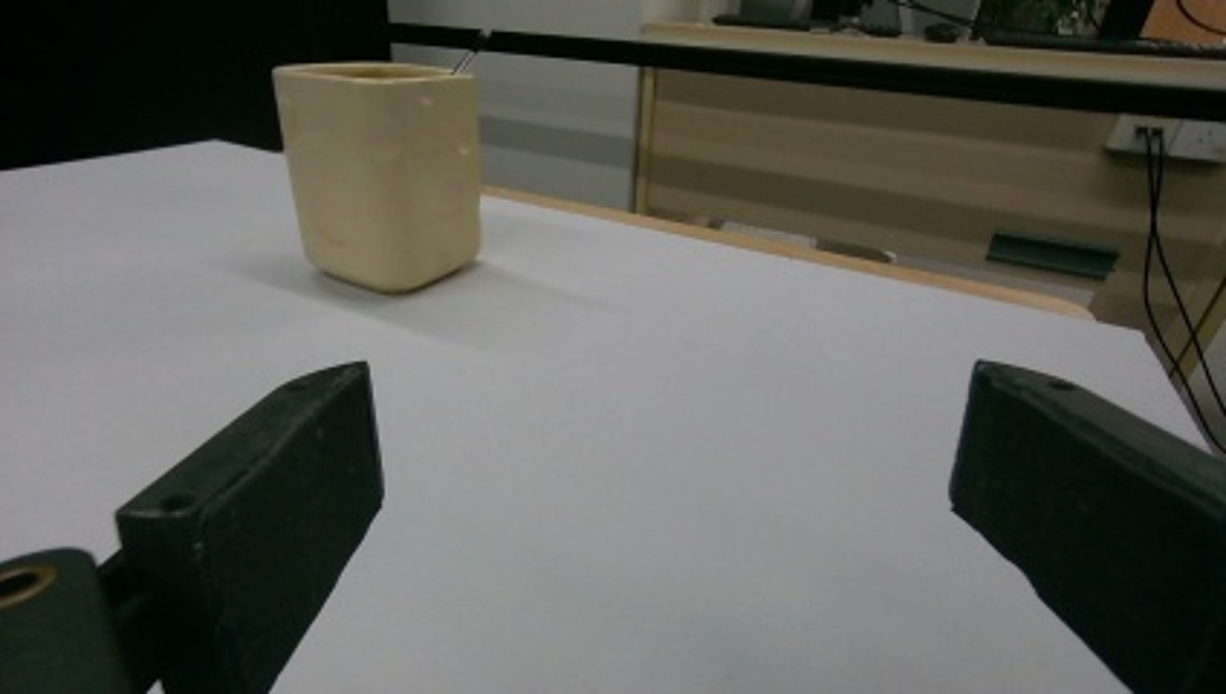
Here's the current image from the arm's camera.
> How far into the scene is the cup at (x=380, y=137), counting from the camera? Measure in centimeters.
29.7 centimeters
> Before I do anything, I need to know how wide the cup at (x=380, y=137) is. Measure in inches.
3.8 inches
